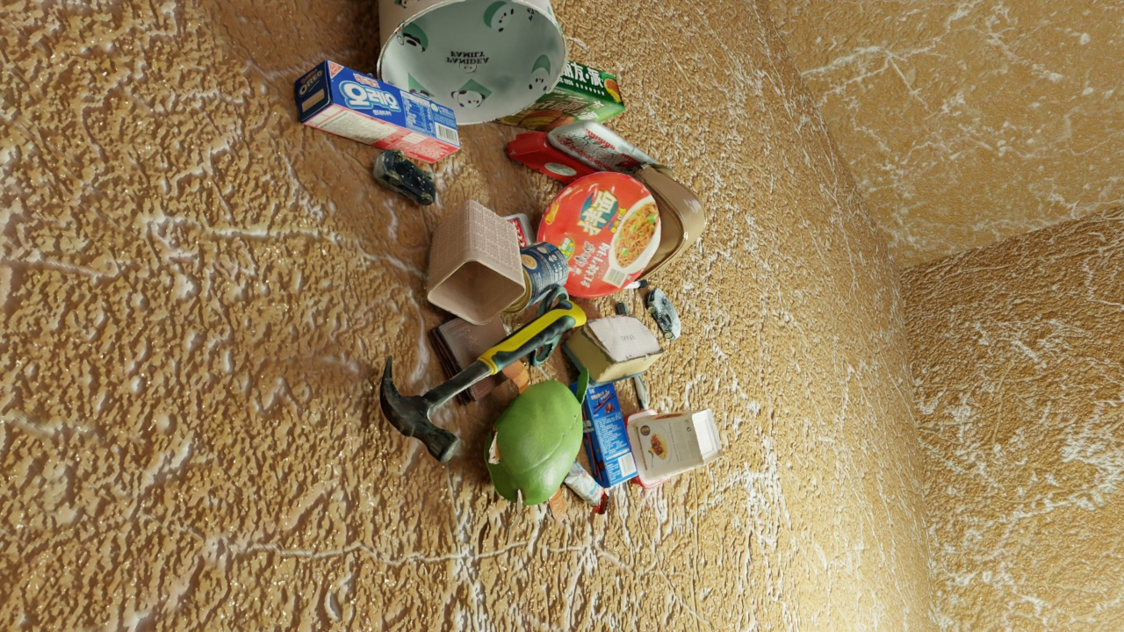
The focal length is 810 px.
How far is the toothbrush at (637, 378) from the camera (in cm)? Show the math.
Edge pixels: (619, 301), (644, 409)
True size parallel to the image plane ≈ 18.1 cm
Size in the image = √((644 - 619)² + (409 - 301)²) = 111 px
Depth = focal length · true size / size in the image = 810 · 18.1 / 111 = 132.1 cm
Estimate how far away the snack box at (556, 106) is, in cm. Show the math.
Edge pixels: (495, 119), (622, 98)
True size parallel to the image plane ≈ 19.7 cm
Size in the image = √((622 - 495)² + (119 - 98)²) = 129 px
Depth = focal length · true size / size in the image = 810 · 19.7 / 129 = 123.7 cm
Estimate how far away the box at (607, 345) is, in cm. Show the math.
Edge pixels: (577, 369), (641, 322)
True size parallel to the image plane ≈ 11.8 cm
Size in the image = √((641 - 577)² + (369 - 322)²) = 79 px
Depth = focal length · true size / size in the image = 810 · 11.8 / 79 = 121.0 cm
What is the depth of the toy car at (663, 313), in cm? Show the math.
Edge pixels: (649, 291), (679, 336)
True size parallel to the image plane ≈ 9.8 cm
Size in the image = √((679 - 649)² + (336 - 291)²) = 54 px
Depth = focal length · true size / size in the image = 810 · 9.8 / 54 = 147.0 cm
